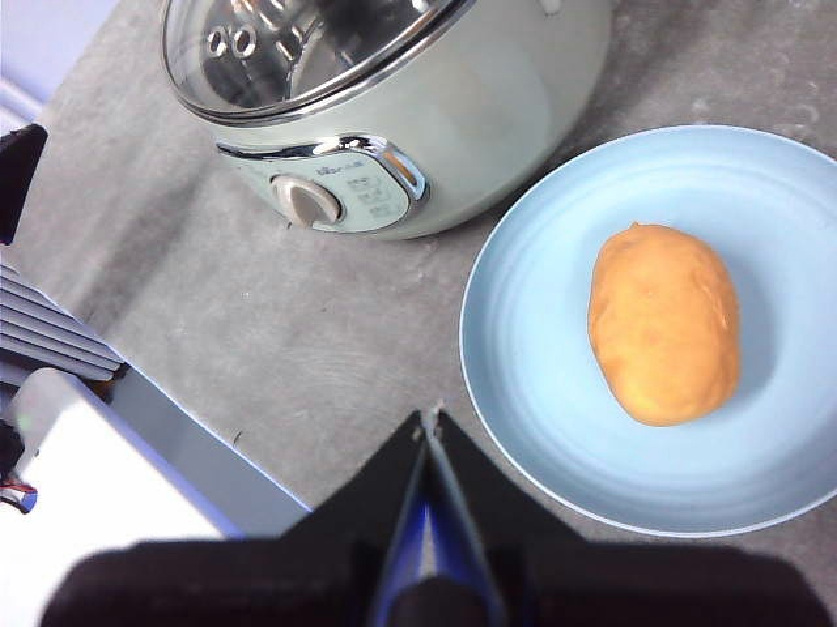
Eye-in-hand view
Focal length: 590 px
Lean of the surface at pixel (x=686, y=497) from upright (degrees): 64
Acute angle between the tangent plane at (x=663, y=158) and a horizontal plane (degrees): 42
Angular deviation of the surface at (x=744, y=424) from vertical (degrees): 88
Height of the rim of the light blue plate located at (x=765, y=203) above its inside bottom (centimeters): 1.9
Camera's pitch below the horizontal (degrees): 55
